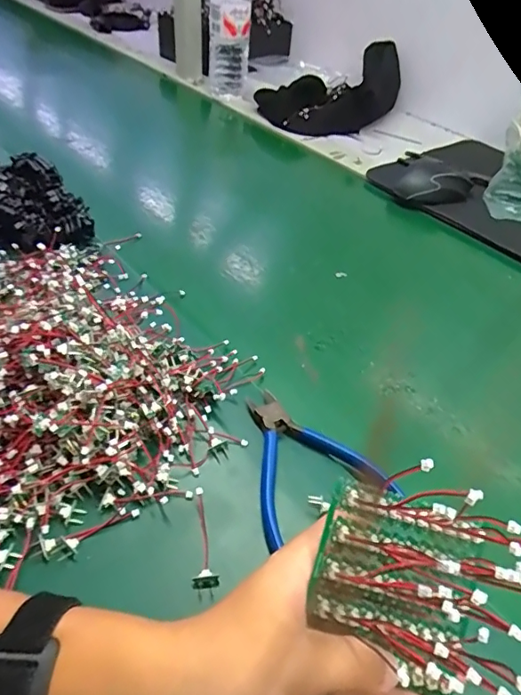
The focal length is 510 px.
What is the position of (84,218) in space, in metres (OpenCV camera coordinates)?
(-0.185, -0.135, 0.532)

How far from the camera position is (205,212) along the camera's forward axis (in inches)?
46.15

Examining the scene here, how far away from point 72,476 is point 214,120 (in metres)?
0.867

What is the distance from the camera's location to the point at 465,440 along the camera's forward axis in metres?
0.412

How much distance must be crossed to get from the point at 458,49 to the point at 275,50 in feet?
1.449

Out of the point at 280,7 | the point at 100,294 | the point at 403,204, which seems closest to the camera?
the point at 100,294

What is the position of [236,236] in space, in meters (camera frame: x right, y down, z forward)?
(-0.055, -0.257, 1.170)

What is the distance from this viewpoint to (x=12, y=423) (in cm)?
33.7

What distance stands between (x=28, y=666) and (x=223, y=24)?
977mm

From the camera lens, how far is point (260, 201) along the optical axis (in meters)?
1.114

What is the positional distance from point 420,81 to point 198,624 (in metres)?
1.372

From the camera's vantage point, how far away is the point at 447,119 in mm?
1251

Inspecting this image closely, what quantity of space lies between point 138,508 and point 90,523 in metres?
0.031

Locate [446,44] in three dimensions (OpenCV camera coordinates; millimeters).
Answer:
(448, -727, 1210)

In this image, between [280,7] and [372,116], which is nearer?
[372,116]

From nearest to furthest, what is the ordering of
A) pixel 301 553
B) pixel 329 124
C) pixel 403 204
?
pixel 301 553, pixel 403 204, pixel 329 124

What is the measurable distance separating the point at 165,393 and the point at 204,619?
0.573 ft

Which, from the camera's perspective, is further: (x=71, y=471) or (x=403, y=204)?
(x=403, y=204)

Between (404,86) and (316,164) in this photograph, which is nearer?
(316,164)

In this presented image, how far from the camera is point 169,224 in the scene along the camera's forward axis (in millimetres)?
1184

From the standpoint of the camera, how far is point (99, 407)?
33.8 centimetres

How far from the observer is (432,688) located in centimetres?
24.5

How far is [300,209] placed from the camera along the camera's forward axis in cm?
107.4
